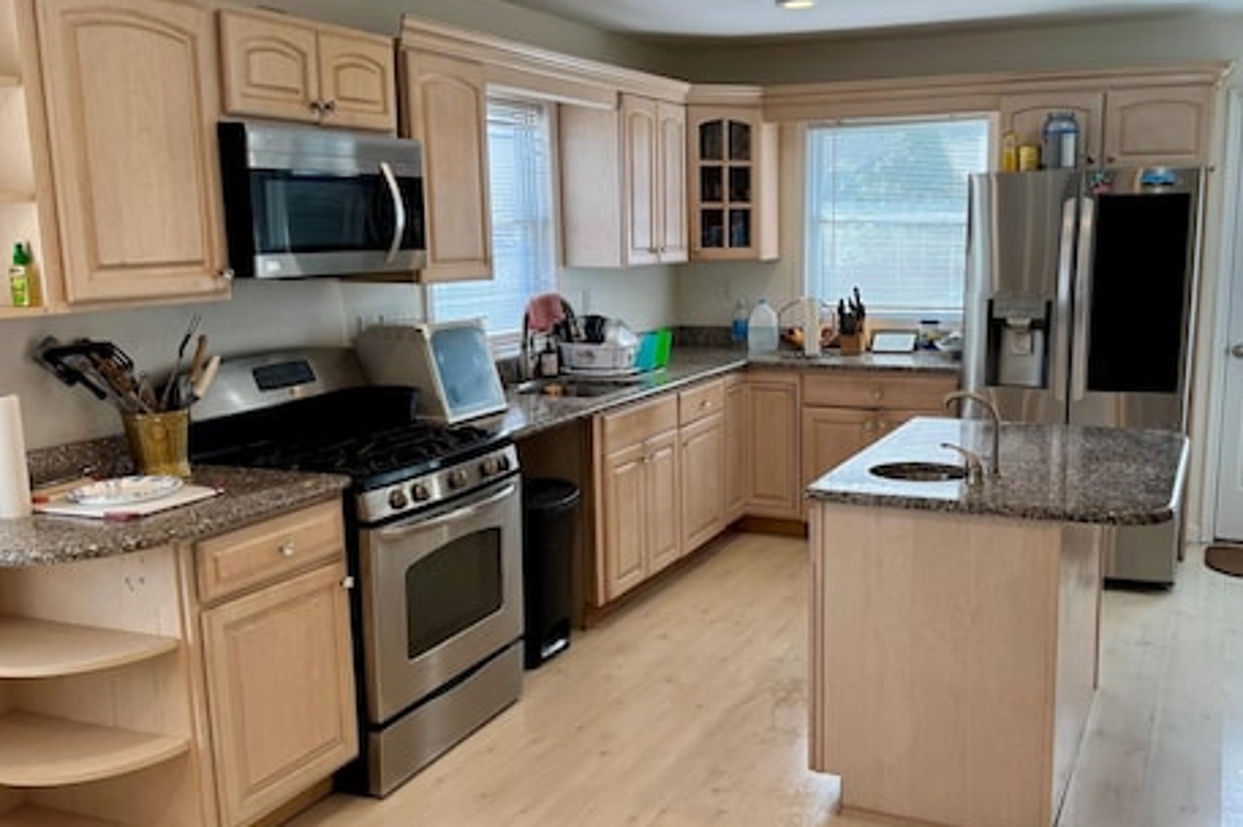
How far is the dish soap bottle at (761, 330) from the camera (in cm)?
588.1
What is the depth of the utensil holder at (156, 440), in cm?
295.1
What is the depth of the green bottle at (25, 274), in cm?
254.9
